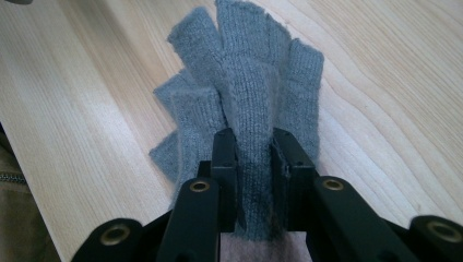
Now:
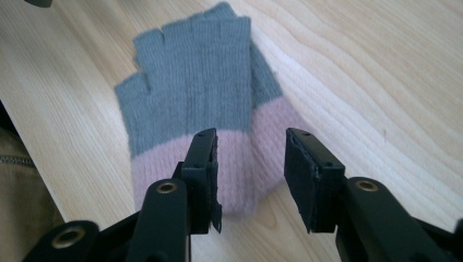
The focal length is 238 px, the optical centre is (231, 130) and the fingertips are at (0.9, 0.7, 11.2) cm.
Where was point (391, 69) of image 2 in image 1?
[431, 137]
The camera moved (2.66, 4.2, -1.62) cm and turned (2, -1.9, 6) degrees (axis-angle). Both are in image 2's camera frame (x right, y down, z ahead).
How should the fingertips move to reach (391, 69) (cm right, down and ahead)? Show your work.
In image 1: (431, 137)
Lens distortion: small
Corrected for the turn = (431, 137) rotated by (-2, 1.9, -6) degrees = (445, 124)
Disparity in y = 124 - 69 = 55 px
Pixels from centre = 124 - 130 = -6 px
Depth = (focal length * move down - pixels from centre * move ahead) / disparity = (238 * 4.2 - (-6) * (-1.62)) / 55 = (999.6 - 9.72) / 55 = 989.88 / 55 = 18.0 cm
Right of the camera ~ 12.3 cm
Down from the camera ~ -4.7 cm
From the fingertips = (right, down, depth) - fingertips = (12.3, -4.7, 18.0) - (0.9, 0.7, 11.2) = (11.4, -5.4, 6.8) cm
Would the fingertips close on that exact spot? no
